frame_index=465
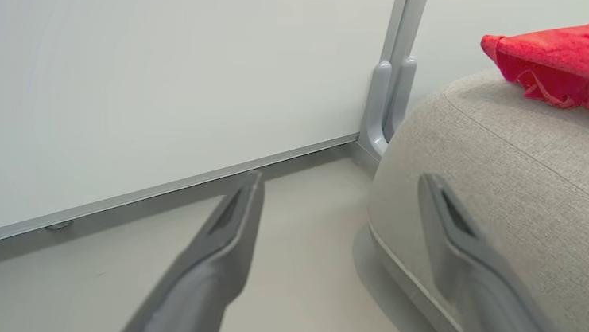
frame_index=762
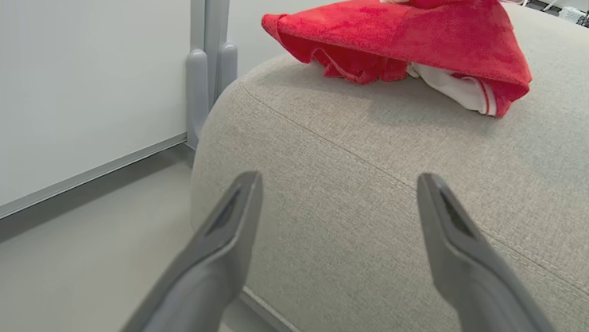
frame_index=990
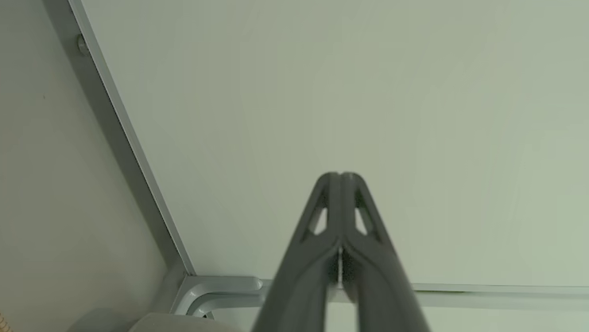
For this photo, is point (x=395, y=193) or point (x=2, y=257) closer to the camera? Between point (x=395, y=193) and point (x=2, y=257), the one more in the foreground is point (x=2, y=257).
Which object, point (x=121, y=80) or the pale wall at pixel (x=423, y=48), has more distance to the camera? In terms of distance to the camera, between point (x=121, y=80) and the pale wall at pixel (x=423, y=48) the larger belongs to point (x=121, y=80).
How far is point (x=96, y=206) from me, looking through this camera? The depth at point (x=96, y=206) is 73.5 cm.
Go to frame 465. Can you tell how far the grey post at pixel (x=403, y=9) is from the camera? By my estimate, the grey post at pixel (x=403, y=9) is 68.2 cm from the camera.
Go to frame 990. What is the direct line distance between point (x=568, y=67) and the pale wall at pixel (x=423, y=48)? The Euclidean distance from point (x=568, y=67) to the pale wall at pixel (x=423, y=48) measures 20.3 cm.
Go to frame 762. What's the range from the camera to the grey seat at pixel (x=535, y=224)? Seen from the camera, the grey seat at pixel (x=535, y=224) lies at a depth of 27.7 cm.
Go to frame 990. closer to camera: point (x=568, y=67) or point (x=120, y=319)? Depth-wise, of point (x=568, y=67) and point (x=120, y=319), the nearer is point (x=568, y=67).
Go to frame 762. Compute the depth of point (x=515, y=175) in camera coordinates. Seen from the camera, point (x=515, y=175) lies at a depth of 30.6 cm.
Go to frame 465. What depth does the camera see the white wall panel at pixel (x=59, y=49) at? The distance from the camera to the white wall panel at pixel (x=59, y=49) is 43.6 cm.
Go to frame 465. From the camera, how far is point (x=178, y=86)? The estimated depth of point (x=178, y=86) from the camera is 53.8 cm.
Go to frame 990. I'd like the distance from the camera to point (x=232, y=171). Point (x=232, y=171) sits 72.8 cm from the camera.
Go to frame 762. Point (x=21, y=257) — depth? By my estimate, point (x=21, y=257) is 56.5 cm from the camera.
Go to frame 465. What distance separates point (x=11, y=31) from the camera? Point (x=11, y=31) lies at roughly 40.3 cm from the camera.
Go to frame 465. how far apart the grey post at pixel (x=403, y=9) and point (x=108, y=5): The grey post at pixel (x=403, y=9) and point (x=108, y=5) sit about 48.3 cm from each other.
